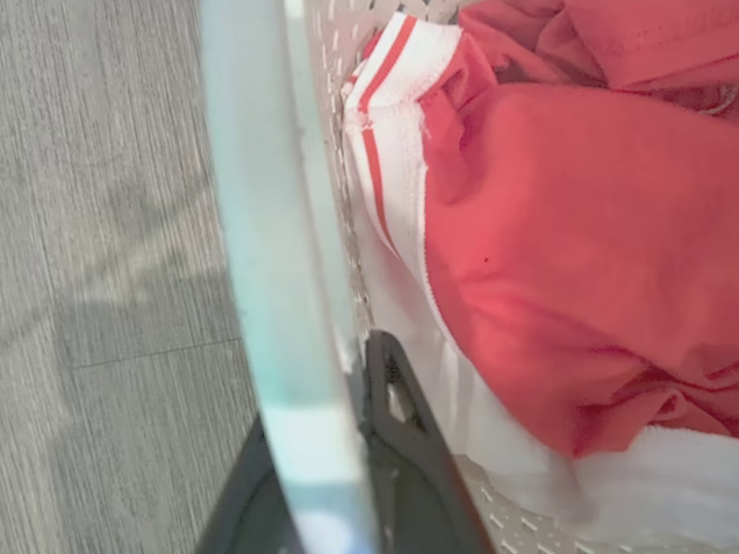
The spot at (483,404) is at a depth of seven inches.
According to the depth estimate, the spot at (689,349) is seven inches from the camera.
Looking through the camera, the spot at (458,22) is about eight inches away.
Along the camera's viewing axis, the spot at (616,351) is seven inches out.
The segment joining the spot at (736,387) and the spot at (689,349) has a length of one inch.
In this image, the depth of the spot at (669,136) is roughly seven inches.
